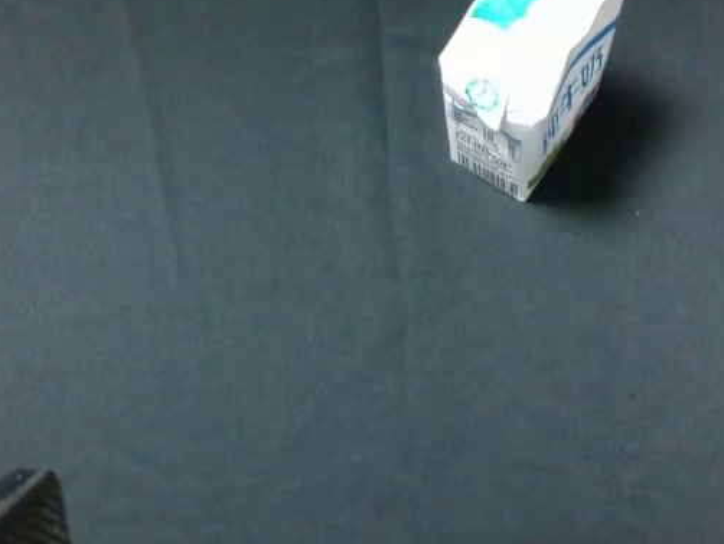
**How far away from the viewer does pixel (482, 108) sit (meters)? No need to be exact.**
0.32m.

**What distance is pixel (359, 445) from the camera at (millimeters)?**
389mm.

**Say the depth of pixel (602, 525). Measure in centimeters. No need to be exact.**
37cm.

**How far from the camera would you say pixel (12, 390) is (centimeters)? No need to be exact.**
41cm.

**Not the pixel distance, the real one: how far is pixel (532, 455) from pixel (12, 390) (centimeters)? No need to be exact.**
24cm.

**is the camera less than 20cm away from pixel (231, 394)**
No.

